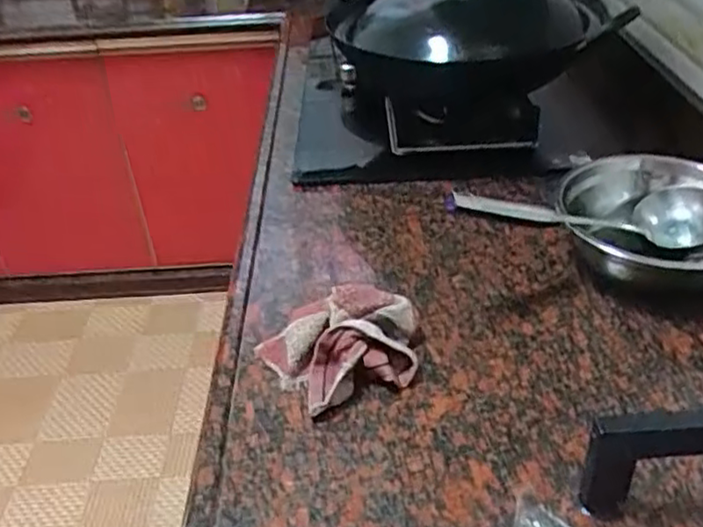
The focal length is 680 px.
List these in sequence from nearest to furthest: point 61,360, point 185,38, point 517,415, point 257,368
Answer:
1. point 517,415
2. point 257,368
3. point 185,38
4. point 61,360

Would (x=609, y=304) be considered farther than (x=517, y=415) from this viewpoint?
Yes

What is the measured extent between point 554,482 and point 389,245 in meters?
0.354

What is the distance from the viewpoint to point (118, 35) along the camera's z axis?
1455 mm

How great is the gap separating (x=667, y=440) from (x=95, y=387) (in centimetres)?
170.0

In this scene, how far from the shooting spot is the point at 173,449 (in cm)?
161.4

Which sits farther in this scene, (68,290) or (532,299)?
(68,290)

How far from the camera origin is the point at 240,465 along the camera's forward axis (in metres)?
0.561

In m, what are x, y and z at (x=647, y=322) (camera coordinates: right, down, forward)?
(0.294, 0.059, 0.673)

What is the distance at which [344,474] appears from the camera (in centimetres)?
54.5

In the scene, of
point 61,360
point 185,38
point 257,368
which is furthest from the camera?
point 61,360

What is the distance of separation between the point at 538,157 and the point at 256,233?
1.307 feet

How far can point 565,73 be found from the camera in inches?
35.66

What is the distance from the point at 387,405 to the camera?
0.602 meters

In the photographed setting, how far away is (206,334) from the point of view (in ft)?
6.512

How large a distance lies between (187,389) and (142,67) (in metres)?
0.850

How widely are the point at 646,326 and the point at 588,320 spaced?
0.056 meters

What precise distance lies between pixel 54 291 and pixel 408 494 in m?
1.767

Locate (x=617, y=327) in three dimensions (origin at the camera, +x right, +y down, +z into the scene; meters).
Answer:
(0.263, 0.063, 0.670)

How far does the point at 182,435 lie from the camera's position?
5.374 ft

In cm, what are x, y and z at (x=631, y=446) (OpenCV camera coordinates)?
(19.3, 12.6, 46.7)

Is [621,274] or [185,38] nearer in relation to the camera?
[621,274]

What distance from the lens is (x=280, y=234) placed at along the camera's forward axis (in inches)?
32.07
